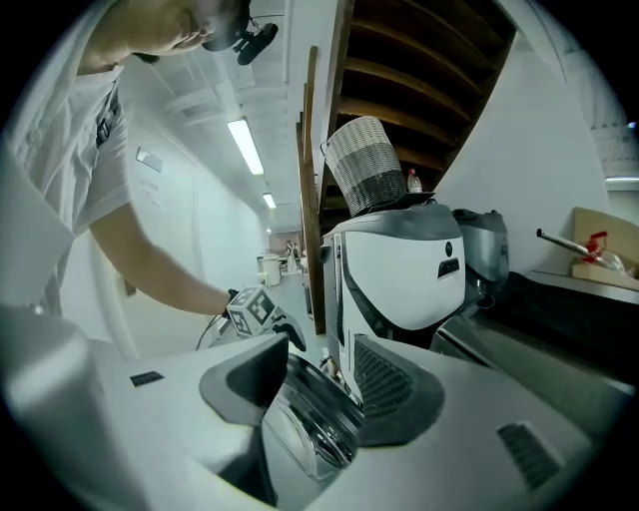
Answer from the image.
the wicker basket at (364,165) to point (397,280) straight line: 20.5 in.
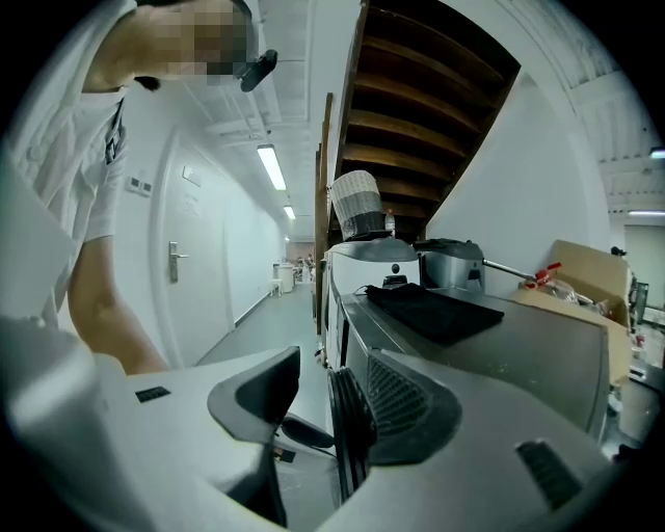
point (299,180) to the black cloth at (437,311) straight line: 126.6 in.
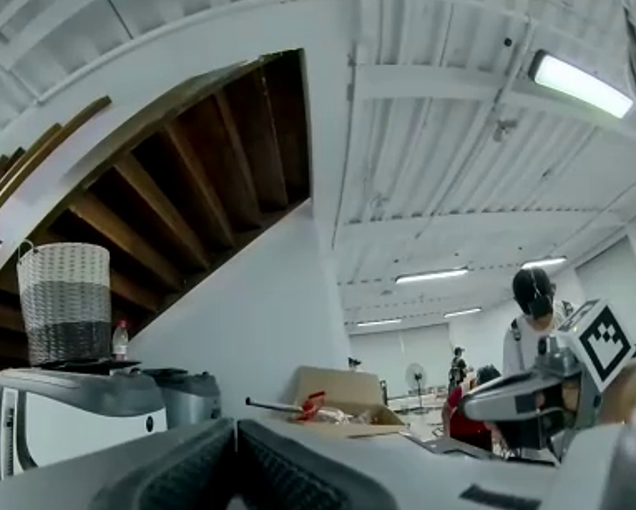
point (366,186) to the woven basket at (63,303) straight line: 97.3 in.
